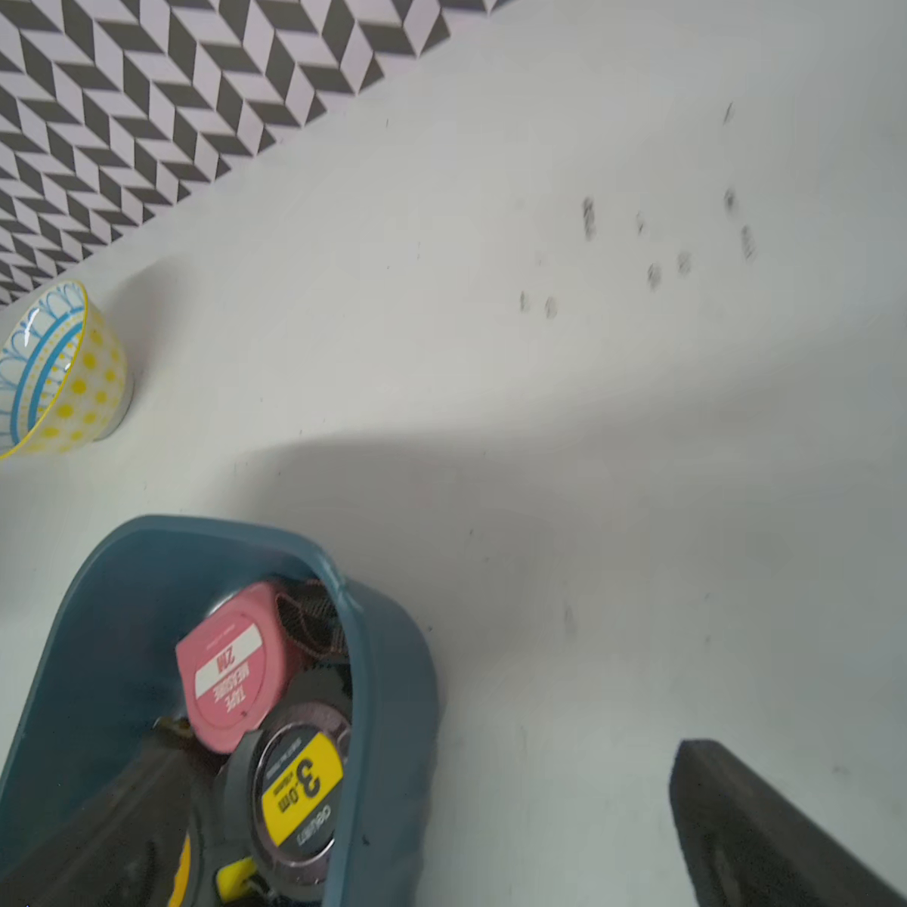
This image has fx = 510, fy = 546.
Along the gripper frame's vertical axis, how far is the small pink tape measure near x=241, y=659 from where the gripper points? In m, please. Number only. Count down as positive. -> 0.07
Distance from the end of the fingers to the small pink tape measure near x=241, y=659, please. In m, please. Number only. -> 0.13
